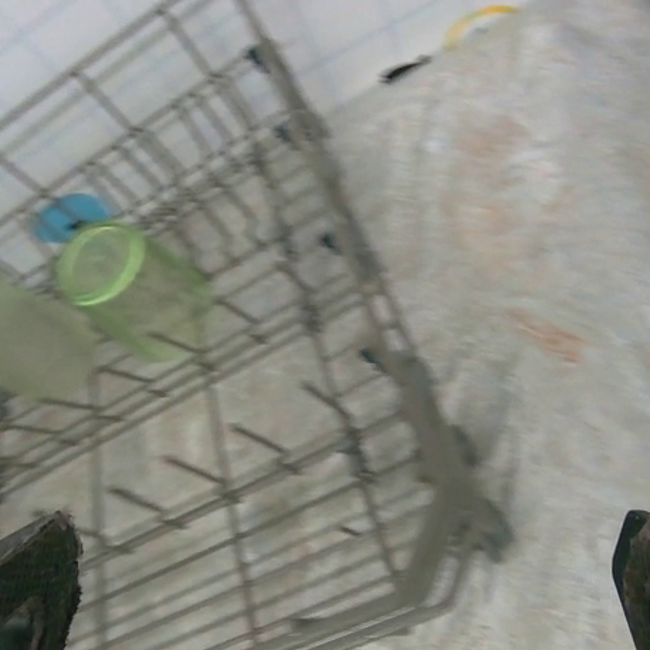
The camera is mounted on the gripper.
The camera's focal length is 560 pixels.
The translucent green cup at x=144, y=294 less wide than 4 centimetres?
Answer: No.
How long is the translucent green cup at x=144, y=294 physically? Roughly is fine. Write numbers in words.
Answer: Twelve centimetres.
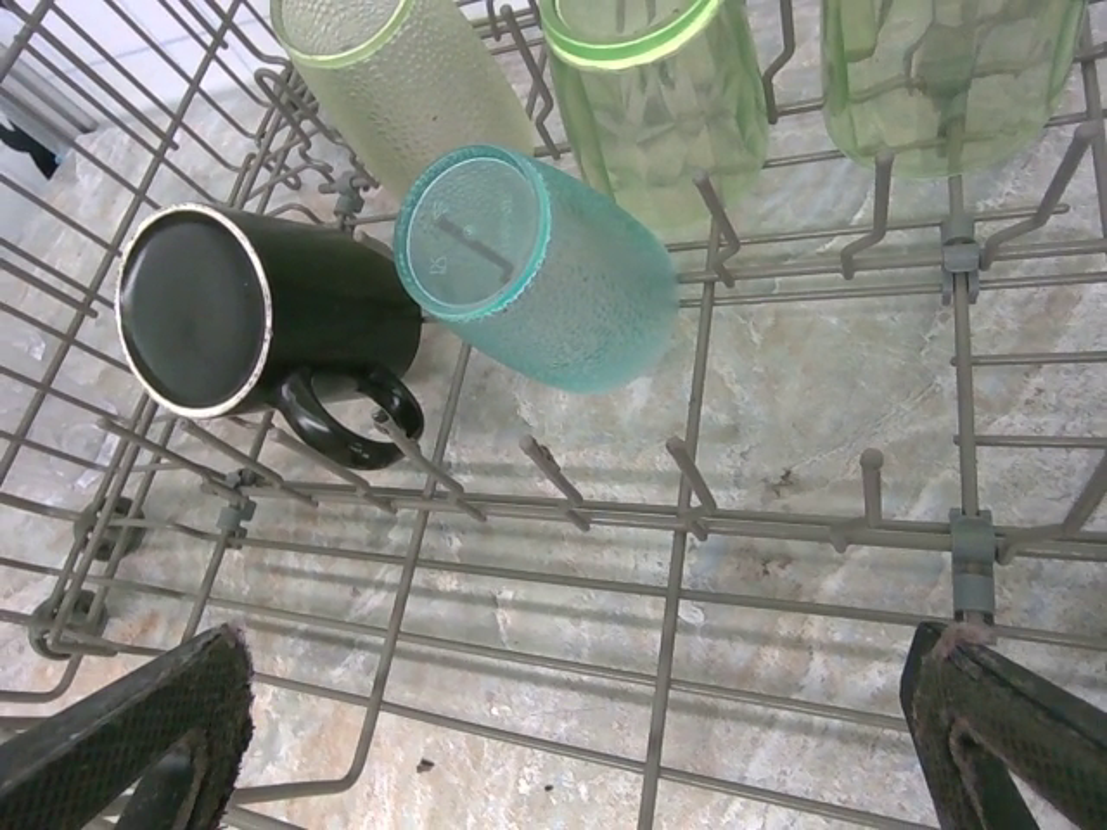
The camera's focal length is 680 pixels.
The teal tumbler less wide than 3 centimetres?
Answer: No.
